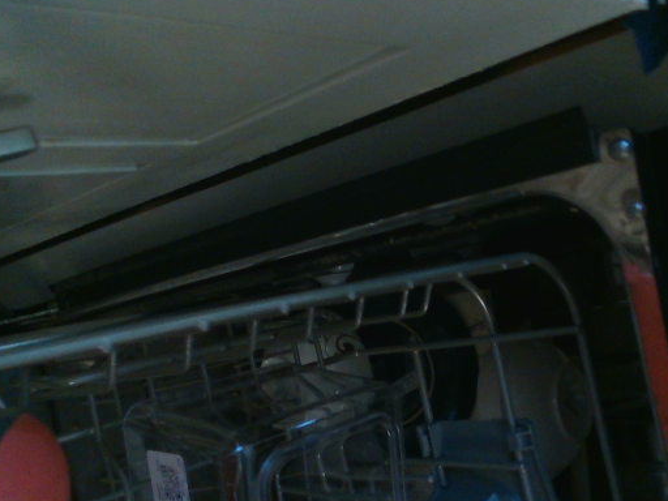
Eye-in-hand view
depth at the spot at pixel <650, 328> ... 31.9 centimetres.
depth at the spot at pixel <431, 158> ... 36.6 centimetres.
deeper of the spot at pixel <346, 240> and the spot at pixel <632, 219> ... The spot at pixel <346, 240>.
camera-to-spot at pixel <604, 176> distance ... 32.2 centimetres.
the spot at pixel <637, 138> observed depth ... 31.5 centimetres.
